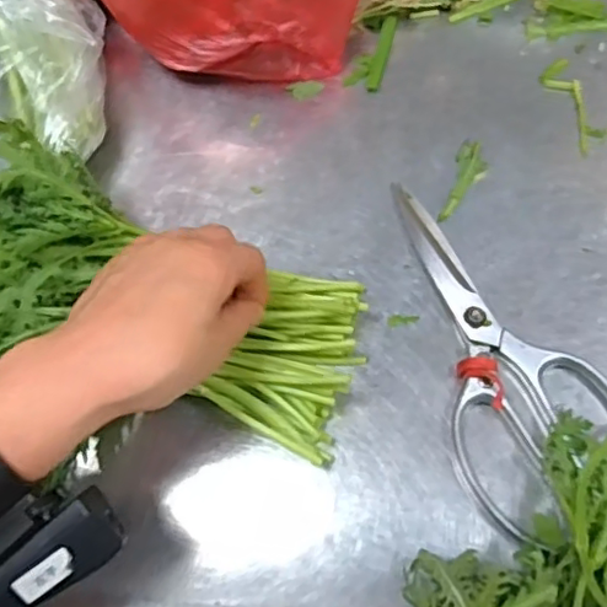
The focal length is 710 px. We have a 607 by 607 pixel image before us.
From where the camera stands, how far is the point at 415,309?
432 millimetres

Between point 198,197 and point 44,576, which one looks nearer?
point 44,576

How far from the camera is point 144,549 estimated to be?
1.302ft

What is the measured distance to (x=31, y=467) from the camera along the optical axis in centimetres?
29.6

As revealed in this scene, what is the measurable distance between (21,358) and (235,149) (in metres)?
0.217

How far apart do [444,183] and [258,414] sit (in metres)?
0.188

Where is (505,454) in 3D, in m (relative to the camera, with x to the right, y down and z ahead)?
(0.110, 0.080, 0.394)

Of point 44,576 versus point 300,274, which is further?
point 300,274

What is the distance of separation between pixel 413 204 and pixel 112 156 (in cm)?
20.9

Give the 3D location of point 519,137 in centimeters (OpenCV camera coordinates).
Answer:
(14.5, -11.2, 46.3)

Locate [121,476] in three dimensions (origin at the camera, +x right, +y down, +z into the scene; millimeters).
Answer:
(-100, 94, 411)

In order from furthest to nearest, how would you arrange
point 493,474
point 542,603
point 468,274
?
1. point 468,274
2. point 493,474
3. point 542,603

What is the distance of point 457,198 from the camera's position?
45.0cm

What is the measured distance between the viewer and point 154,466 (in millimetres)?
416

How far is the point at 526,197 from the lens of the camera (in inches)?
17.71

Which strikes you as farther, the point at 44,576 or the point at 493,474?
the point at 493,474

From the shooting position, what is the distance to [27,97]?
437 mm

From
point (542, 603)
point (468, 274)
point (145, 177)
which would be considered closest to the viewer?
point (542, 603)

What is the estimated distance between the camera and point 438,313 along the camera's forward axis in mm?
429

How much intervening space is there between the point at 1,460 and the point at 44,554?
4.6cm

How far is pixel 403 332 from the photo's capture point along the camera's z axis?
1.401ft

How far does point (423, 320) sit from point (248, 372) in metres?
0.111

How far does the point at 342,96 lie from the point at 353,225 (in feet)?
0.327
